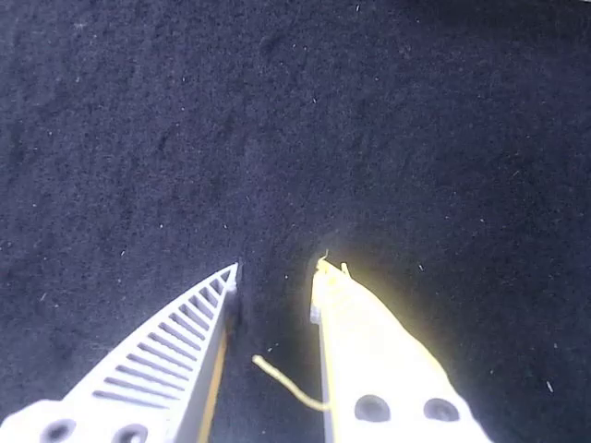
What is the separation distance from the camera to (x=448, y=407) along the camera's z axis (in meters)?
0.076

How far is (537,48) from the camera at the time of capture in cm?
17.7

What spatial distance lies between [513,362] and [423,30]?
0.137 m

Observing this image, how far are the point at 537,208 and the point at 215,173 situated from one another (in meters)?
0.125

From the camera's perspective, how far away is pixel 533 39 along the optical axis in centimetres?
17.8

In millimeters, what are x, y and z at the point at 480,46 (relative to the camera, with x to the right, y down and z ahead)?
(82, -72, 178)

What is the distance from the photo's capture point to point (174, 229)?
0.540ft

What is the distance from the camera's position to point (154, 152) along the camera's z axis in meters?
0.173

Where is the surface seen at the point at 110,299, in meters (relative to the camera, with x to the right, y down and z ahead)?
(-0.066, 0.031, 0.159)

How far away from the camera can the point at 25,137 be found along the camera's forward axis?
0.178 metres

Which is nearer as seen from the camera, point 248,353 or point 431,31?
point 248,353

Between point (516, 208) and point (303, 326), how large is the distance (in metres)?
0.092

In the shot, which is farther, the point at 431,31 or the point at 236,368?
the point at 431,31

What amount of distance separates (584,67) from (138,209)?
0.628ft

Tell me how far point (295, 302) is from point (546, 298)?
90mm

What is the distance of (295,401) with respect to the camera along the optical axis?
0.147 m

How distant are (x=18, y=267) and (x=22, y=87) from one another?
3.15 inches

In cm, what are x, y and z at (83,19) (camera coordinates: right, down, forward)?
(-9.2, -9.0, 19.2)

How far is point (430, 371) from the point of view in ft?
0.274

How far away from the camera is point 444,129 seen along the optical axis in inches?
6.65
